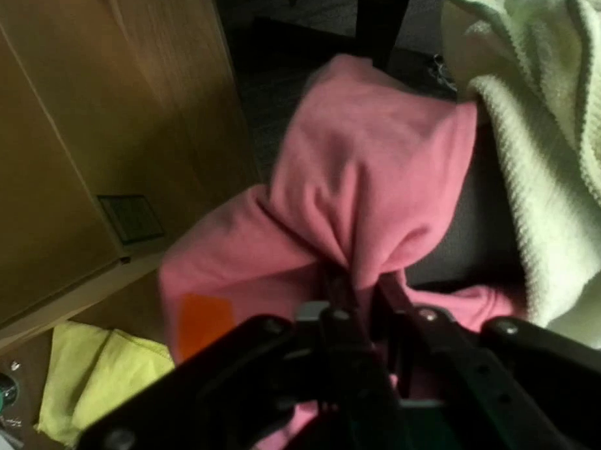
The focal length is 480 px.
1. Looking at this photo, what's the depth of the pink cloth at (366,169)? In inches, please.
6.0 in
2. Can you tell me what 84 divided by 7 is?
12
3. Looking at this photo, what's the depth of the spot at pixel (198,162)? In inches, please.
22.0 in
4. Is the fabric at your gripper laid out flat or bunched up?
It is bunched up and wrinkled.
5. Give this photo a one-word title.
Laundry
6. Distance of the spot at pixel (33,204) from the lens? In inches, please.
11.9 in
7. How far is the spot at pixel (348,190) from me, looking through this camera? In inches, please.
6.1 in
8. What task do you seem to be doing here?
Picking up or handling a cloth
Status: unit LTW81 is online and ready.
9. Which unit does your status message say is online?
LTW81
